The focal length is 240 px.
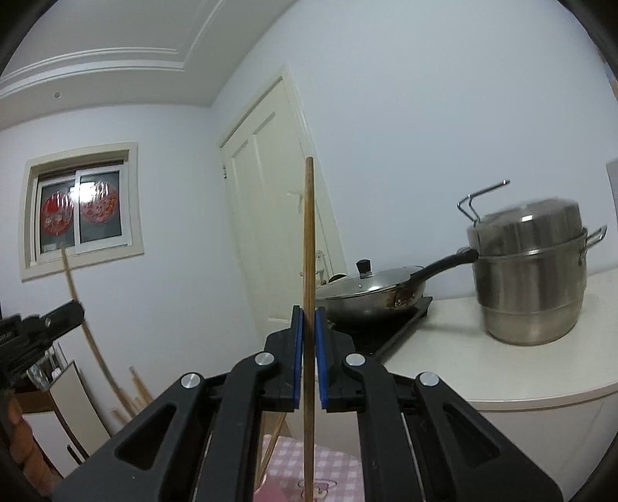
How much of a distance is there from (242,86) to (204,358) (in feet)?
6.28

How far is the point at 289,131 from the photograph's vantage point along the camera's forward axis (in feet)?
3.56

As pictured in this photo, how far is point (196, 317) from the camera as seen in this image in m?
1.44

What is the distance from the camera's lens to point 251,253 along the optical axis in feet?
5.02

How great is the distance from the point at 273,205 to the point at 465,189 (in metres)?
0.95

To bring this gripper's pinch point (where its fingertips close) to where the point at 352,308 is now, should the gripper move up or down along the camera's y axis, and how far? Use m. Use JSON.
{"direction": "down", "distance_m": 0.086}

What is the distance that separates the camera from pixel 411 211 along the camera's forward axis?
735 millimetres

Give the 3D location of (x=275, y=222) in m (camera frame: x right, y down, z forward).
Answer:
(-0.175, -0.161, 1.287)

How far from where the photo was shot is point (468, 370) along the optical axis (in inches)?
11.34

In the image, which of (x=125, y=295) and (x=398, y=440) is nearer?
(x=398, y=440)

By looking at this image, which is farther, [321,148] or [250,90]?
[250,90]

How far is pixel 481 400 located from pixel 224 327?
5.276ft

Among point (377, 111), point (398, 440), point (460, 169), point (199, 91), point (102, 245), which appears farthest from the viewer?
point (199, 91)

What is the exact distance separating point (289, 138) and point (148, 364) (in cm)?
158.3

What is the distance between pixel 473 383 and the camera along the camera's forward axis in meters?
0.25

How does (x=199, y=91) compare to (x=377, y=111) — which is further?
(x=199, y=91)

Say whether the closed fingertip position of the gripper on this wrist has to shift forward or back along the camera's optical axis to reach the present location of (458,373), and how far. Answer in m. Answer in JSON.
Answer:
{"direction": "forward", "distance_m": 0.165}

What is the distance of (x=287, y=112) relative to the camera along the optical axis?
1.07m

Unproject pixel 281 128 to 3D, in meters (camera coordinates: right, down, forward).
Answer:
(-0.137, -0.651, 1.133)

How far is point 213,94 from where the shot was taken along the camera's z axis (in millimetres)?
1624

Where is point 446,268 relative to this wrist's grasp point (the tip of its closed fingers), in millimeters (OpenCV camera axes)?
(227, -9, 216)

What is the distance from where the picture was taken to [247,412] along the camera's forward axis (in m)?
0.06

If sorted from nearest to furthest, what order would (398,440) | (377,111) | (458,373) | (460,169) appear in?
1. (398,440)
2. (458,373)
3. (460,169)
4. (377,111)

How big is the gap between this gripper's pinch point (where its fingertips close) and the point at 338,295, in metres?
0.41

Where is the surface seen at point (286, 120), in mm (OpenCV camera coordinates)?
(-110, -677, 1095)

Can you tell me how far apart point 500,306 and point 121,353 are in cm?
176.1

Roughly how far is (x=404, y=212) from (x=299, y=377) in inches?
30.61
